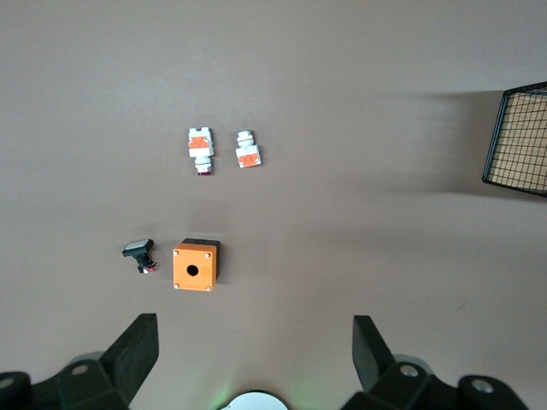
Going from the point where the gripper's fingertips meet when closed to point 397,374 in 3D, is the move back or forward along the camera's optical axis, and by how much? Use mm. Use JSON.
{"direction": "back", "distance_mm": 61}

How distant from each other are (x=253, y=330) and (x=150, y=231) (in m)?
0.290

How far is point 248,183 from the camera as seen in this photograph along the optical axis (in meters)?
0.618

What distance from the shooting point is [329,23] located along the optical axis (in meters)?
0.550

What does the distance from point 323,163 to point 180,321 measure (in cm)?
43.6

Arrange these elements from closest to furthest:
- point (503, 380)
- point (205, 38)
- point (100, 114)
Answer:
point (205, 38), point (100, 114), point (503, 380)

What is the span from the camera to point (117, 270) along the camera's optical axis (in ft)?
2.204

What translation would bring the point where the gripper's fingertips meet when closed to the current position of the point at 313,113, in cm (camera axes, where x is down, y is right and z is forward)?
(-23.1, 7.6, 41.9)

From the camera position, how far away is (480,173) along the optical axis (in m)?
0.589

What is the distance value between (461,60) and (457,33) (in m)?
0.043

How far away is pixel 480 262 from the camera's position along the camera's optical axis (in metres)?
0.625

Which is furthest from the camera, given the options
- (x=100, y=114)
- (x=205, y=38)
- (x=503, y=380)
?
(x=503, y=380)

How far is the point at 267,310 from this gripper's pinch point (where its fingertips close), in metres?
0.528

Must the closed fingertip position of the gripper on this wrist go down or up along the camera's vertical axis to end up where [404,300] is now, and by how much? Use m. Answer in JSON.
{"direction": "down", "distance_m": 0.119}

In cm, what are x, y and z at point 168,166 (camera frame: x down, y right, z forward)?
(-8.0, -20.1, 61.9)

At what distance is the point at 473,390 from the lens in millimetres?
94

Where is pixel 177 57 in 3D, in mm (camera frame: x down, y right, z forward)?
(-264, -173, 575)

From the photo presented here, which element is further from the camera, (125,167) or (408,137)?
(125,167)

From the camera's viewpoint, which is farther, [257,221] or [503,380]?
[503,380]

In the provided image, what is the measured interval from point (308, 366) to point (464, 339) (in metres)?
0.322

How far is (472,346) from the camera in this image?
2.182 ft

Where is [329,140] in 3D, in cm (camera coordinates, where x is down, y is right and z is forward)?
(-12.2, 9.5, 59.2)

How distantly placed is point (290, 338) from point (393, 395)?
63.1cm

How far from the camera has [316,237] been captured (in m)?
0.632

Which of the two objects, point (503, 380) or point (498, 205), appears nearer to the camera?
point (498, 205)

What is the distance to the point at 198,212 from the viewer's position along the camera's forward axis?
63.5 cm

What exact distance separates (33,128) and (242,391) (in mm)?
678
